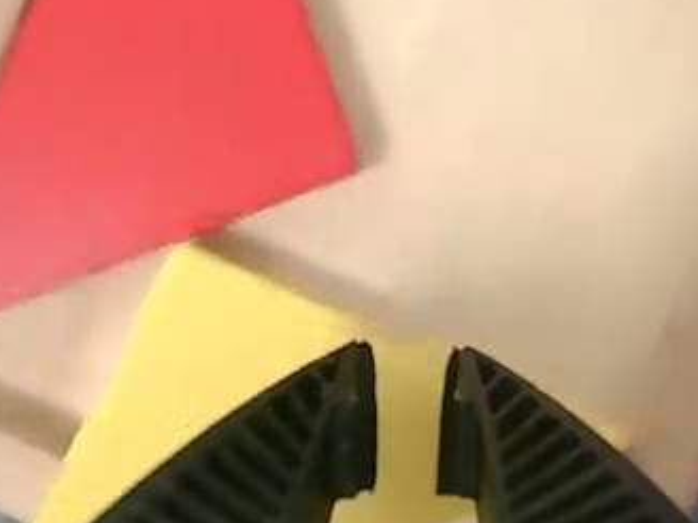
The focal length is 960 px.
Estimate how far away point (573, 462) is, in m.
0.102
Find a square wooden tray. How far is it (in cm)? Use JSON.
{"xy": [613, 43], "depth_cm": 14.0}
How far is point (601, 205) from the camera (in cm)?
14.1
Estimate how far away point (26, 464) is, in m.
0.136
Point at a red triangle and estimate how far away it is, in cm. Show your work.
Position in the image: (160, 105)
Endpoints: (25, 15), (352, 158)
Apparent size = √((352 − 25)² + (158 − 15)²) = 357 px
Real size ≈ 4.8 cm
Depth = focal length × real size / apparent size = 960 × 4.8 / 357 = 12.9 cm
